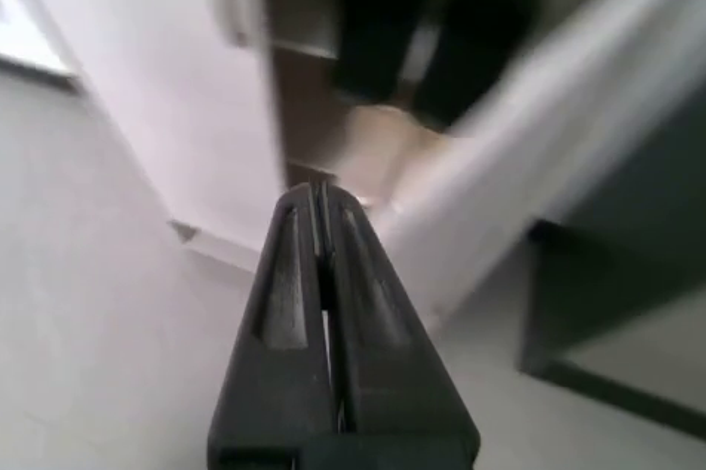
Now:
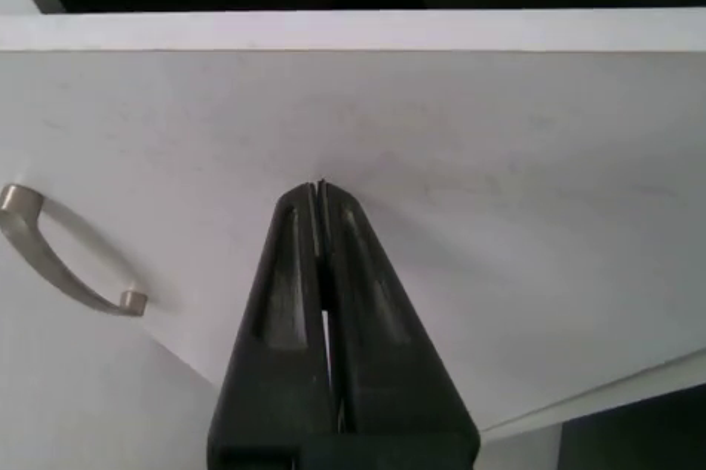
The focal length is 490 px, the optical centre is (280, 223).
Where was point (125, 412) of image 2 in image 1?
[165, 308]
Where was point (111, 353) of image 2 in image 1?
[152, 261]
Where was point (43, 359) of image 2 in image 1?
[92, 266]
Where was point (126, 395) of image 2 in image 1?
[166, 294]
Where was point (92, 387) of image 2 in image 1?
[136, 288]
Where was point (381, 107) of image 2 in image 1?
out of view
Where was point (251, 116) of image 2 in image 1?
out of view
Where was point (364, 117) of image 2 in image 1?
out of view
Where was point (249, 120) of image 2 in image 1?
out of view
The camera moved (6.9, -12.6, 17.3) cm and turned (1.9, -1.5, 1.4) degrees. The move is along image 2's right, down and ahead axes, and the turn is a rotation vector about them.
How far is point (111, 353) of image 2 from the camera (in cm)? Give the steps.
In image 1: (152, 261)
Lens distortion: small
Corrected for the turn = (152, 261) rotated by (-1.9, 1.5, -1.4) degrees = (166, 280)
Shift in y = 280 - 353 = -73 px
Pixels from centre = 280 - 223 = 57 px
Depth = (focal length · move down - pixels from centre · move ahead) / shift = (490 · (-12.6) - 57 · 17.3) / (-73) = (-6174 - 986.1) / (-73) = -7160.1 / (-73) = 98.1 cm
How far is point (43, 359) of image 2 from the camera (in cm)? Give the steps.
In image 1: (92, 266)
Lens distortion: small
Corrected for the turn = (92, 266) rotated by (-1.9, 1.5, -1.4) degrees = (107, 286)
Shift in y = 286 - 359 = -73 px
Pixels from centre = 286 - 223 = 63 px
Depth = (focal length · move down - pixels from centre · move ahead) / shift = (490 · (-12.6) - 63 · 17.3) / (-73) = (-6174 - 1089.9) / (-73) = -7263.9 / (-73) = 99.5 cm
